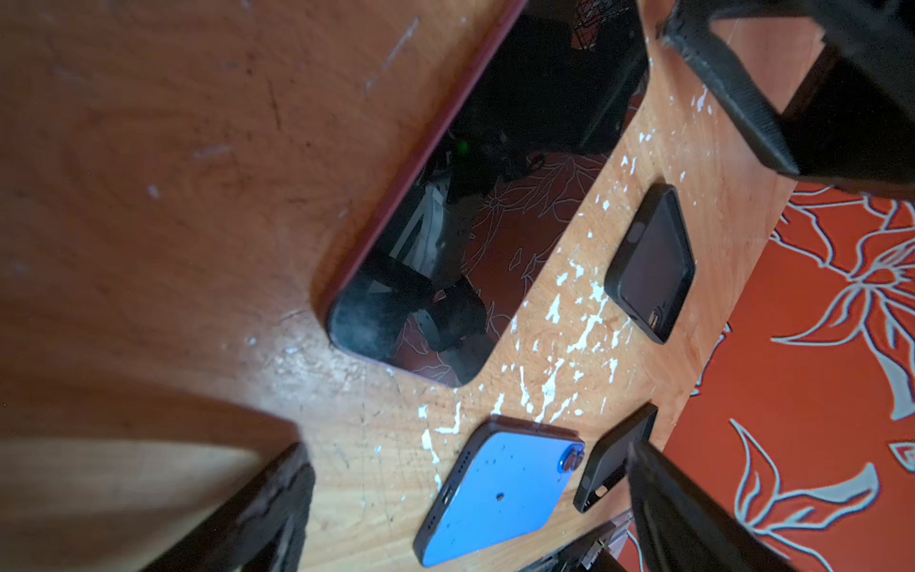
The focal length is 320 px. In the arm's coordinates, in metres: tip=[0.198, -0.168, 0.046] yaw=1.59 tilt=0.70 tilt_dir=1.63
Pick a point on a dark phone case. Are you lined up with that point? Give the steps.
Dark phone case: pixel (602, 465)
Where the gripper would land if it went straight down: (401, 391)
Gap right in the image ≈ 0.193 m
Gap up in the image ≈ -0.199 m
Image right, in the arm's axes = (cos(yaw), sin(yaw)) = (cos(1.59), sin(1.59)) = (-0.019, 1.000)
Image up, in the arm's axes = (-sin(yaw), cos(yaw)) = (-1.000, -0.019)
Move = gap right × image right + gap up × image up = 0.193 × (-0.019, 1.000) + (-0.199) × (-1.000, -0.019) = (0.195, 0.197) m
Target = tip + move = (0.198, -0.168) + (0.195, 0.197) = (0.393, 0.029) m
Length of the move = √(0.195² + 0.197²) = 0.277 m
Lined up (within 0.02 m)? 0.277 ≥ 0.02, so no
